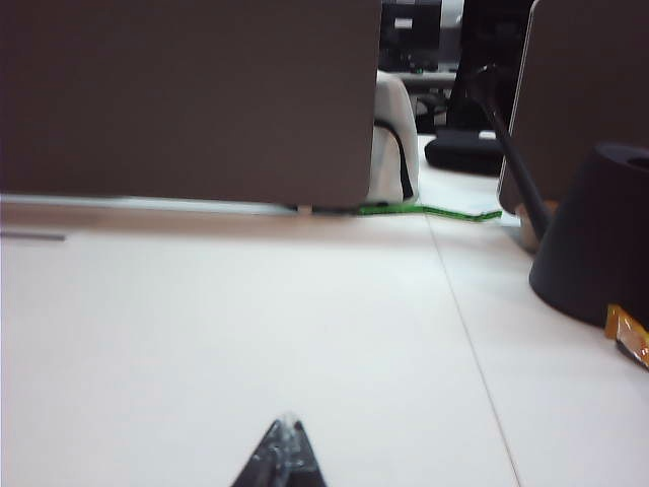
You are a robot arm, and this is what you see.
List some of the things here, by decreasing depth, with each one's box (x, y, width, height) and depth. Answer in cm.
black computer monitor: [378, 0, 64, 72]; 398.7 cm
green strap: [357, 204, 145, 18]; 76.2 cm
dark gray partition panel: [0, 0, 380, 206]; 65.0 cm
dark gray partition panel: [500, 0, 149, 212]; 60.3 cm
orange snack wrapper: [604, 304, 45, 66]; 43.2 cm

